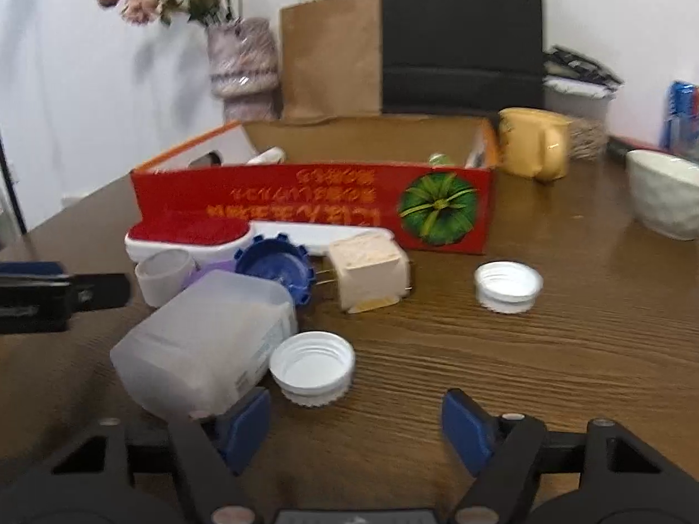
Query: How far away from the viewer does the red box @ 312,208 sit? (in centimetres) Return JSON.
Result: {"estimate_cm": 32.4}
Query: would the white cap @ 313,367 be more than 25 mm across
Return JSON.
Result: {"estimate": true}
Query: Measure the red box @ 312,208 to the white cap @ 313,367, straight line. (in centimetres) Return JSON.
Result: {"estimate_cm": 16.4}
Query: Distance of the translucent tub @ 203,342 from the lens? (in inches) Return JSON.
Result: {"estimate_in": 7.1}
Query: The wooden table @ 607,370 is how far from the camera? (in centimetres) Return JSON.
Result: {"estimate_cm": 20.3}
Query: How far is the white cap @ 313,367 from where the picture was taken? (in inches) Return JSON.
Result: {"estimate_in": 7.8}
